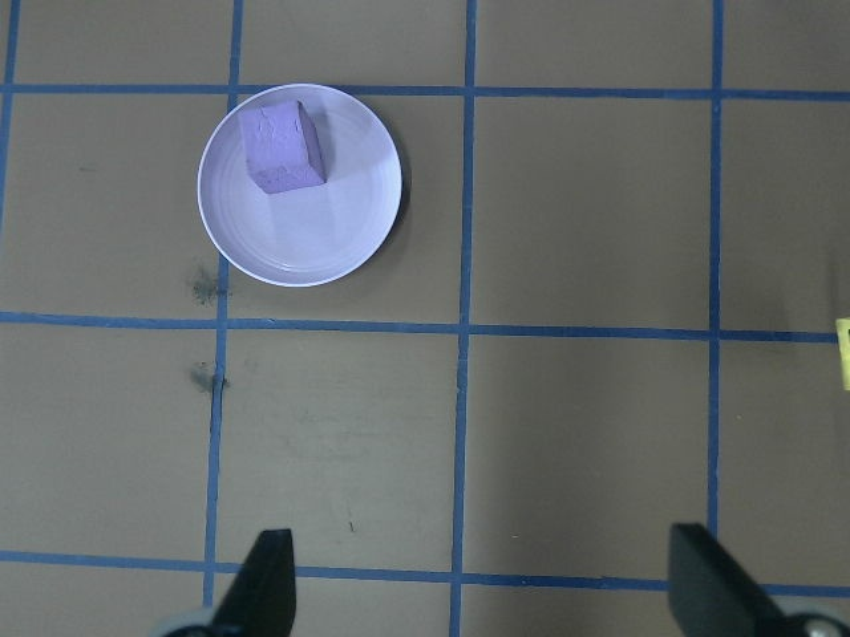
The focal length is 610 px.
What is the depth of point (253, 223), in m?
0.61
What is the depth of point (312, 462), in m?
0.60
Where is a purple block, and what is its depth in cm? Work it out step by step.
Pixel: (279, 132)
Endpoints: (273, 105), (289, 188)
Apparent size = √((289 − 273)² + (188 − 105)²) = 85 px
Actual size ≈ 7.8 cm
Distance = focal length × actual size / apparent size = 610 × 7.8 / 85 = 56.0 cm
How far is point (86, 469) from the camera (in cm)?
60.8
